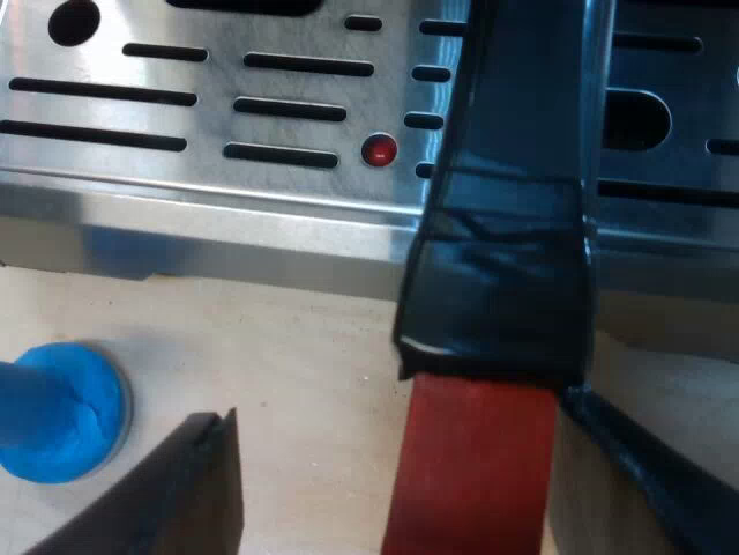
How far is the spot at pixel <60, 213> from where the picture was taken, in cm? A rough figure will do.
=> 23 centimeters.
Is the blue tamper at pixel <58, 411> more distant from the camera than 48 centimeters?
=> Nope.
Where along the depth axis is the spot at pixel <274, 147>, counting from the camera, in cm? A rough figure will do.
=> 22 centimeters.
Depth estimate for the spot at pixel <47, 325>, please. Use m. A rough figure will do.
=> 0.28 meters.
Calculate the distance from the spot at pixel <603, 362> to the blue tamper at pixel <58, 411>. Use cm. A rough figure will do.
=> 19 centimeters.
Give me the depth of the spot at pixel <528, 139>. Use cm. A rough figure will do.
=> 10 centimeters.
